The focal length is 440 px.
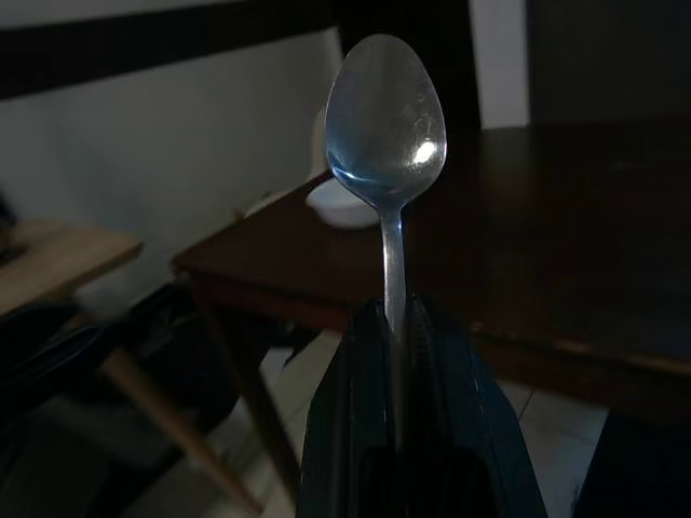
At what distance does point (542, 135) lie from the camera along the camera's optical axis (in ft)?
2.800

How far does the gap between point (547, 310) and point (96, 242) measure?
0.799 metres

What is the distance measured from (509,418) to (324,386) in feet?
0.102

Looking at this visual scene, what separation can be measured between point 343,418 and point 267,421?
783 millimetres

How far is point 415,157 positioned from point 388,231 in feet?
0.076

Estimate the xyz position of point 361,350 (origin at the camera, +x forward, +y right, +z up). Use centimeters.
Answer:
(8.2, 0.3, -1.8)

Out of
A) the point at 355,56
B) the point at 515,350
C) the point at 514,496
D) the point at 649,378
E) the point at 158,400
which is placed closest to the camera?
the point at 514,496

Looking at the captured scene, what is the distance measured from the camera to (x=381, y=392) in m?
0.073

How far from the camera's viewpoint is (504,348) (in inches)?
13.48

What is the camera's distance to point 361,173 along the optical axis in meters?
0.126

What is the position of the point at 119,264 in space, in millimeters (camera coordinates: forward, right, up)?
(716, -369, -22)

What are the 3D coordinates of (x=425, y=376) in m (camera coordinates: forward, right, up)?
(0.078, 0.014, -0.022)

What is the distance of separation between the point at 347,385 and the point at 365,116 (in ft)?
0.268

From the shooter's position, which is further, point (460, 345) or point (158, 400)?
point (158, 400)

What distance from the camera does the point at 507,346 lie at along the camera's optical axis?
341 millimetres

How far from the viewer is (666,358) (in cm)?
28.7

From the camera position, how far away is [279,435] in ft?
2.657

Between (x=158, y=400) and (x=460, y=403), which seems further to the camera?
(x=158, y=400)

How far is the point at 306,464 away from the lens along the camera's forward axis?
6.9cm

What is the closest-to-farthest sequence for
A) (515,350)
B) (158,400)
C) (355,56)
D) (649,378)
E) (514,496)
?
(514,496) < (355,56) < (649,378) < (515,350) < (158,400)

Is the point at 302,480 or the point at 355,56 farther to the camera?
the point at 355,56

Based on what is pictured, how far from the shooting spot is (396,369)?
0.307 ft

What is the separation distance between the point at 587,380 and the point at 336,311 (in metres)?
0.233
